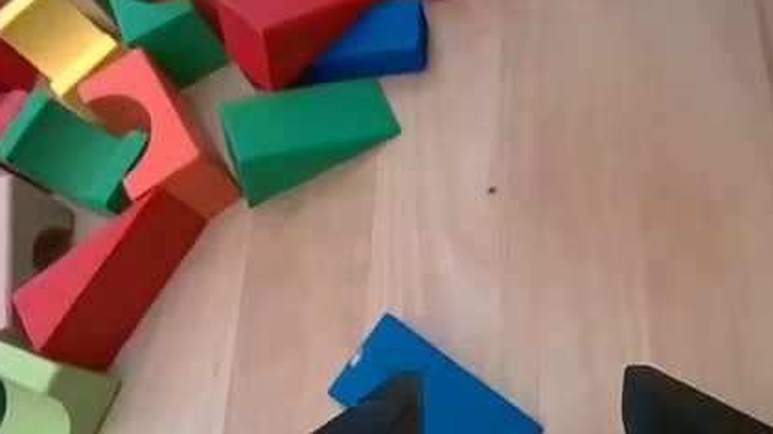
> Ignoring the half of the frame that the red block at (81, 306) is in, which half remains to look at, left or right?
right
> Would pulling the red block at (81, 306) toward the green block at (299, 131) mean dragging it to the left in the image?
no
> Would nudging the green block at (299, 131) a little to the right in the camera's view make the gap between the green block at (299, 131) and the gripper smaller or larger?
smaller
